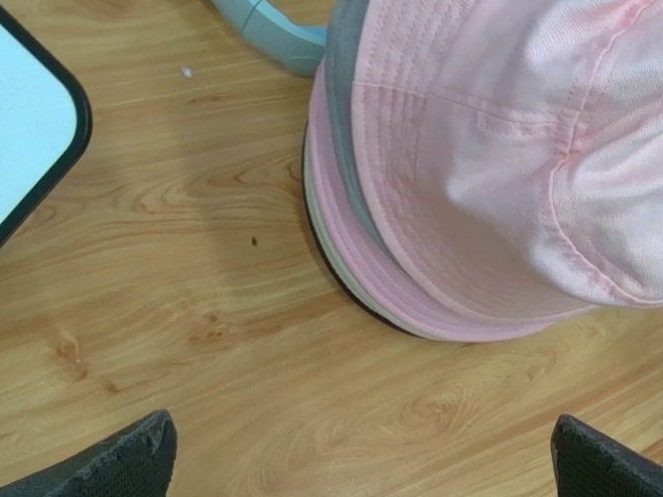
Prompt: When listing objects in order starting from the image's left edge, does the pink hat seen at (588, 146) come after or before the gripper?
Response: after

Prompt: For a narrow frame that holds only half the photo, right or left, which half should go in so the pink hat is excluded?
Response: left

Prompt: Is the sign of range_to(the pink hat) minus range_to(the pink brim) positive or negative?
Response: negative

